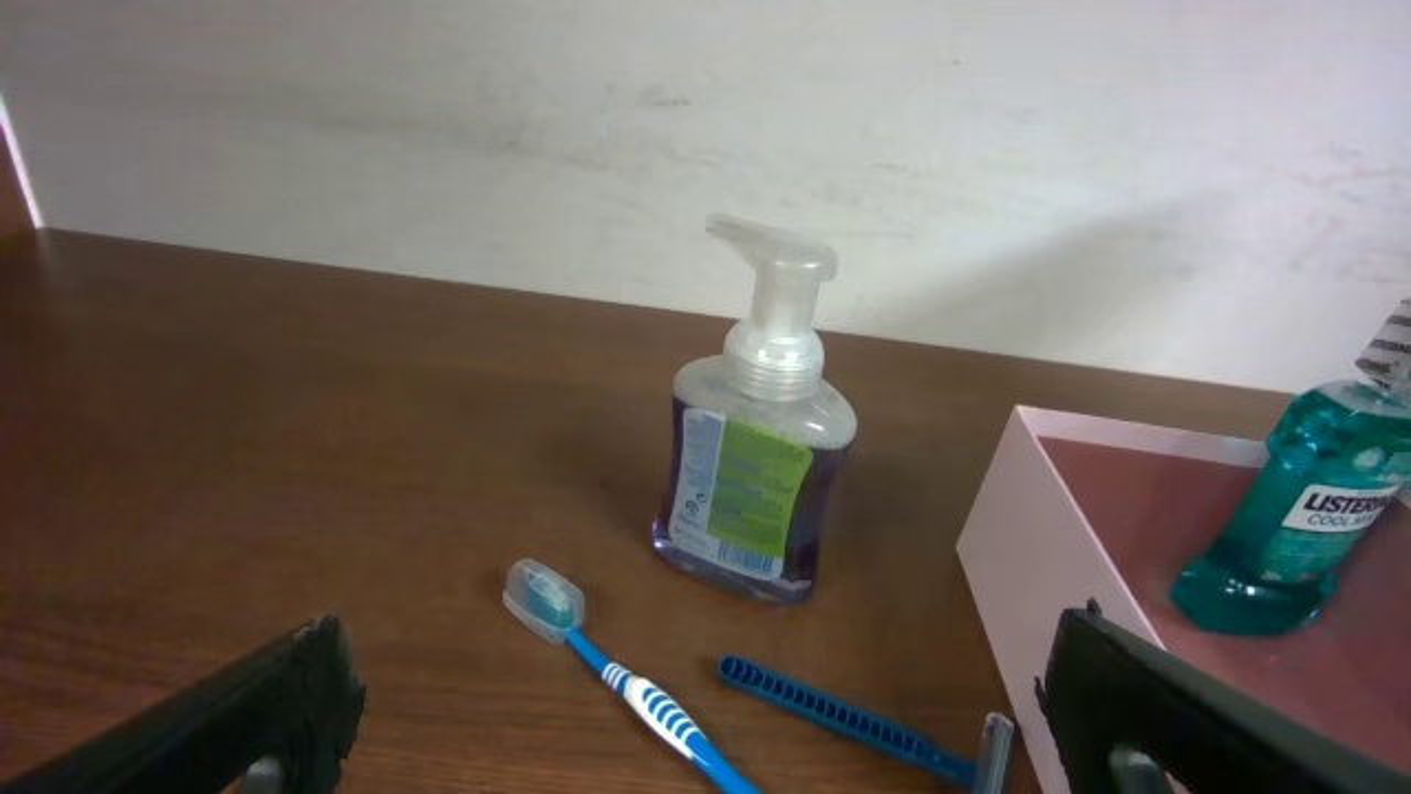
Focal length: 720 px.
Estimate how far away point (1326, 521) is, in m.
0.318
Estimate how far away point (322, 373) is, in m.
0.462
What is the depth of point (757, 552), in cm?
32.7
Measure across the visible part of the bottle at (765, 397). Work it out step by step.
Physical size ~ 16.3 cm
Edge pixels: (724, 584), (801, 240)
Apparent size = sqrt((801 - 724)**2 + (584 - 240)**2) = 353 px
